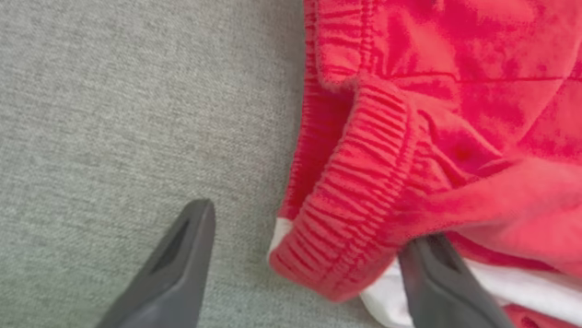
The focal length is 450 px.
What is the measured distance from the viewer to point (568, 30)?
0.168 meters

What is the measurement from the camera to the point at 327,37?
0.444ft

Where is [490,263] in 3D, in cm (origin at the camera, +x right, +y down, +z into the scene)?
(6.3, 3.1, 14.1)

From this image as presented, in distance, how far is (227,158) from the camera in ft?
0.446

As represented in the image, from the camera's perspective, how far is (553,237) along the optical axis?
0.469 feet

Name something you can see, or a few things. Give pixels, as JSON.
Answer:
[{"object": "gathered waistband", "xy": [343, 178]}]

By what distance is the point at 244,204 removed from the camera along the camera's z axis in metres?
0.132

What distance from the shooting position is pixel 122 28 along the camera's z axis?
0.139 metres

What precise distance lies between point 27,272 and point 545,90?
17.6cm

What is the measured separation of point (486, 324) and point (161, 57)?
0.116 meters

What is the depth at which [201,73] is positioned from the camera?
144mm

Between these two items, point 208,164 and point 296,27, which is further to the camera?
point 296,27

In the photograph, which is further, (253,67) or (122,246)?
(253,67)

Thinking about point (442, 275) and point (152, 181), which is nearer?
point (442, 275)

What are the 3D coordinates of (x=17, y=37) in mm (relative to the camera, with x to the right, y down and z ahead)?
(-76, -35, 124)

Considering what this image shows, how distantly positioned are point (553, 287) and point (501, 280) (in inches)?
0.98

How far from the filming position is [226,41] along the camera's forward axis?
15.3 cm

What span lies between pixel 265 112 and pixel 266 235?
4.1 cm
